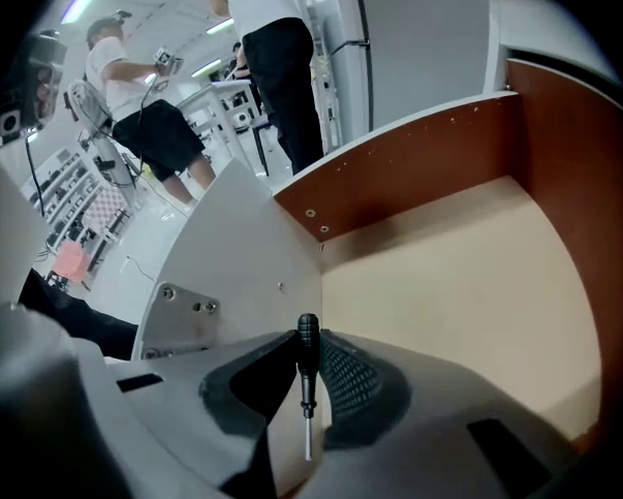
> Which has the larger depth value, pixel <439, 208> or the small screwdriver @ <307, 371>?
pixel <439, 208>
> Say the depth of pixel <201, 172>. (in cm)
~75.8 cm
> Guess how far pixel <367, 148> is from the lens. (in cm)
~11.8 cm
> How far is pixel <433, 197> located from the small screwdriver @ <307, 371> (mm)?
~214 mm
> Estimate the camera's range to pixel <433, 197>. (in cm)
~15.1 cm
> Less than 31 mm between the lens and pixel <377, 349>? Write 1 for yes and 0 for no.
0
